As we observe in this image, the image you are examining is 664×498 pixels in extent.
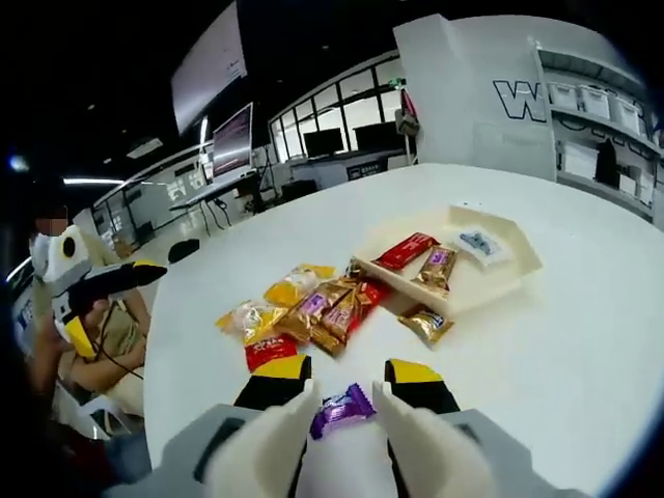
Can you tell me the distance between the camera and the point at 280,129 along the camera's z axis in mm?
5037

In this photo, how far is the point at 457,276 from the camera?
205mm

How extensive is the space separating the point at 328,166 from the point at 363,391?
2.40m

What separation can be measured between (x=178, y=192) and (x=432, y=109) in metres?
5.66

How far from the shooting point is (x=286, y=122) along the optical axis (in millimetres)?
4879

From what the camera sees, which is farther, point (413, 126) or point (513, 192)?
point (413, 126)

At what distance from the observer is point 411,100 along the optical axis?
2.08 meters

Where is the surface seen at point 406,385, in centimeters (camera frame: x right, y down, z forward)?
(2.5, 5.1, 7.6)

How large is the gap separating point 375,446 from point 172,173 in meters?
6.25

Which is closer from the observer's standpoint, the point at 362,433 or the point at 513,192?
the point at 362,433

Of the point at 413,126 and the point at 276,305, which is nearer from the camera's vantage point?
the point at 276,305

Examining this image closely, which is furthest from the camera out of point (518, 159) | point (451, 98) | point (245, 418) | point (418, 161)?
point (418, 161)

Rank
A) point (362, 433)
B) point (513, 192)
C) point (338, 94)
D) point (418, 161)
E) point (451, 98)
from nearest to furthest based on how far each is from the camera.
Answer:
point (362, 433)
point (513, 192)
point (451, 98)
point (418, 161)
point (338, 94)

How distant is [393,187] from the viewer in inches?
23.76

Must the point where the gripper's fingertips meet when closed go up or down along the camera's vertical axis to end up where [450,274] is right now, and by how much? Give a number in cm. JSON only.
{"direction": "up", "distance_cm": 4.1}

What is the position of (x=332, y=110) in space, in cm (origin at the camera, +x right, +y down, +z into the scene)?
(-26.1, -316.9, 385.1)

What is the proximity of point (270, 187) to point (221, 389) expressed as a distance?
4584mm

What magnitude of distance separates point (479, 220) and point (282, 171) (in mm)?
4567

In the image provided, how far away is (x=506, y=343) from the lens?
0.427ft

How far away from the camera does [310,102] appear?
4.07 metres

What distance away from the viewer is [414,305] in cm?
18.7

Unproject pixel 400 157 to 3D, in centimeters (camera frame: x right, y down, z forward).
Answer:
(67.7, -124.3, 237.8)

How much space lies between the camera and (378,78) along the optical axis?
279.9 cm

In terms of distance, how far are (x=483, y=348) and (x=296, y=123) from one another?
5.90m

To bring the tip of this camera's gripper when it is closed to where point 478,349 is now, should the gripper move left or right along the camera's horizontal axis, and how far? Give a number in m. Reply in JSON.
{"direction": "right", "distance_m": 0.092}

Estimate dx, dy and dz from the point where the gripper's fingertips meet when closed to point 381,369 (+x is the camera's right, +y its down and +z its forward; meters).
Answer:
(0.015, 0.024, 0.016)

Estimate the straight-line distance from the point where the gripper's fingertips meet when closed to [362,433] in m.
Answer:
0.06
